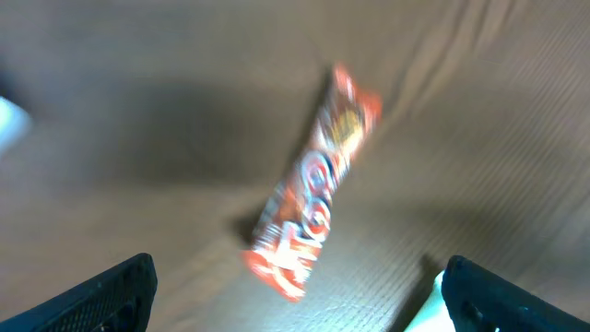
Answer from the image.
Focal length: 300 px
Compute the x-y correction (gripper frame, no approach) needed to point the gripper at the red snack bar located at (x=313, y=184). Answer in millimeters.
13 millimeters to the right / 43 millimeters down.

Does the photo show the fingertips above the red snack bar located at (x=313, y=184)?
No.

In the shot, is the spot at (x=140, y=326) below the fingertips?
Yes.

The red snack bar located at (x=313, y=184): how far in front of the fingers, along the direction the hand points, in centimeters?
13.3 centimeters.

